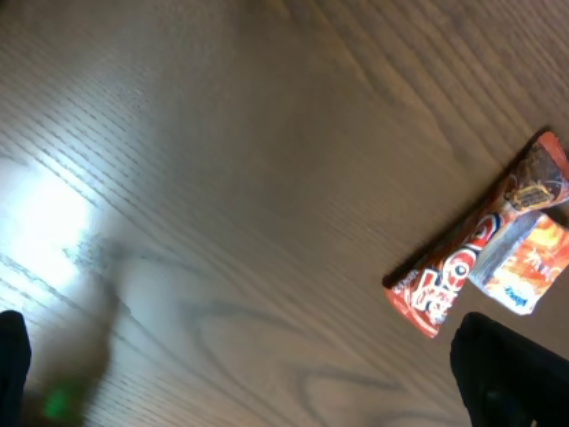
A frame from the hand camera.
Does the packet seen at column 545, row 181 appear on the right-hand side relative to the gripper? Yep
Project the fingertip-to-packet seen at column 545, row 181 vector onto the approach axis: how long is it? 8.6 inches
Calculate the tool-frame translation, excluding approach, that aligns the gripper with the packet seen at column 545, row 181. 8.8 inches right / 2.8 inches down
